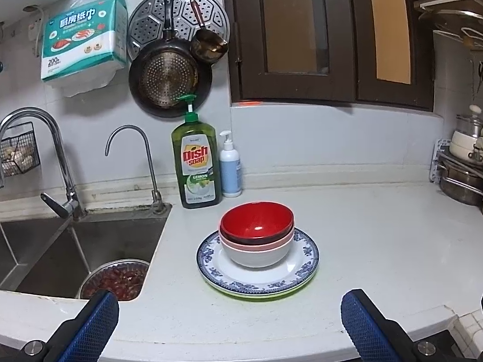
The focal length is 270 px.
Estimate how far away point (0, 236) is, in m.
0.76
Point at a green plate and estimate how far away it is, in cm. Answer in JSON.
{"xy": [264, 294], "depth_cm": 38.0}
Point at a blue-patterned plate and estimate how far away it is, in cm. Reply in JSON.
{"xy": [301, 263], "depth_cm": 44.4}
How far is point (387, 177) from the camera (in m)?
0.78
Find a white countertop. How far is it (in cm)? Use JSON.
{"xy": [387, 241], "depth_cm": 50.5}
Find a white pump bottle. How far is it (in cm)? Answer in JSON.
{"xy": [231, 170], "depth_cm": 70.7}
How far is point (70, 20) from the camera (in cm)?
47.4
